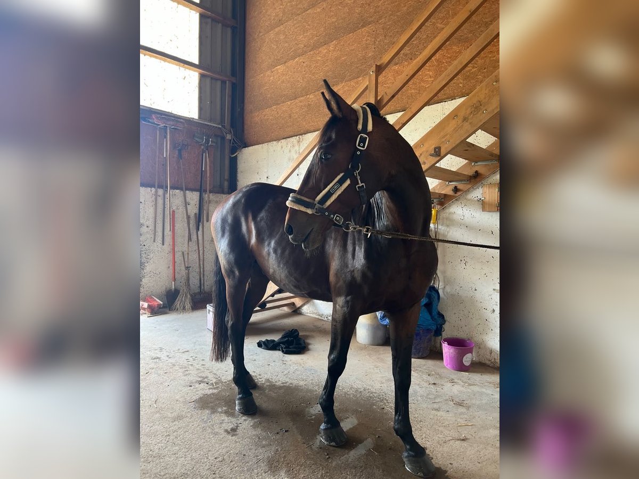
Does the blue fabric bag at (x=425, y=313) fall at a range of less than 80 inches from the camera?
no

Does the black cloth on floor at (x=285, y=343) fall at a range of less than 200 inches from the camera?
yes

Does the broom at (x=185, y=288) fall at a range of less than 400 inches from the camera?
yes

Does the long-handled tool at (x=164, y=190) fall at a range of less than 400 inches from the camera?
yes

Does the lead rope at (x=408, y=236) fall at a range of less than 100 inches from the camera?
yes

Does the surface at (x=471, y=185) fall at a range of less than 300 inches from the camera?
yes

